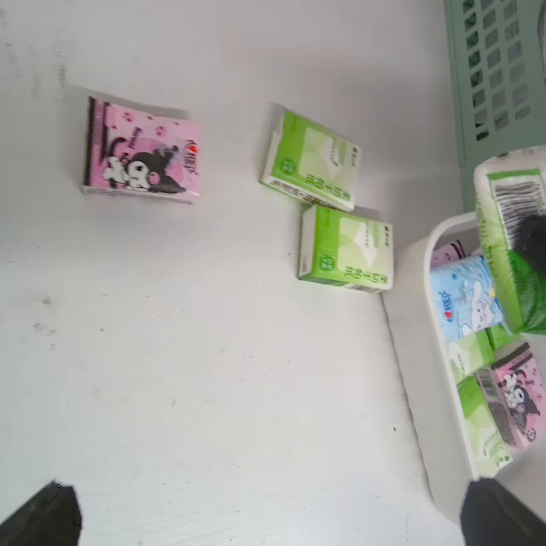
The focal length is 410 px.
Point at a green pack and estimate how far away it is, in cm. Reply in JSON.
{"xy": [348, 254], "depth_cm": 31.3}
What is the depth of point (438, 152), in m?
0.418
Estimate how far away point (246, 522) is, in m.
0.278
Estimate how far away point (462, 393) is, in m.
0.334
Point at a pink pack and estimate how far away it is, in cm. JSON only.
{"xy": [141, 148], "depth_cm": 26.1}
